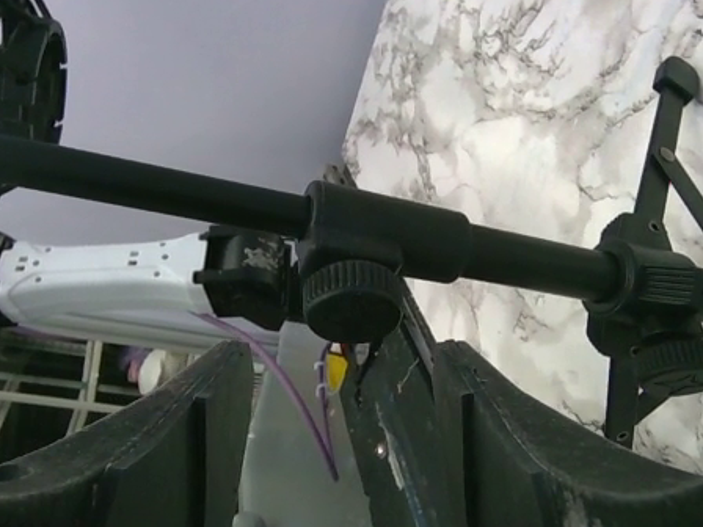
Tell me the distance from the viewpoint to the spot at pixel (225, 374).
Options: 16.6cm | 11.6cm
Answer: 11.6cm
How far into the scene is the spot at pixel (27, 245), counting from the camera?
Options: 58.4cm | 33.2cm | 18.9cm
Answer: 58.4cm
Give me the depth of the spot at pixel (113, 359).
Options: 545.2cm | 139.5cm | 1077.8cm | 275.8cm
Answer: 275.8cm
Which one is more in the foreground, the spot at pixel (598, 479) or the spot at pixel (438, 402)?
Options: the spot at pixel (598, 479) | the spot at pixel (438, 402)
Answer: the spot at pixel (598, 479)
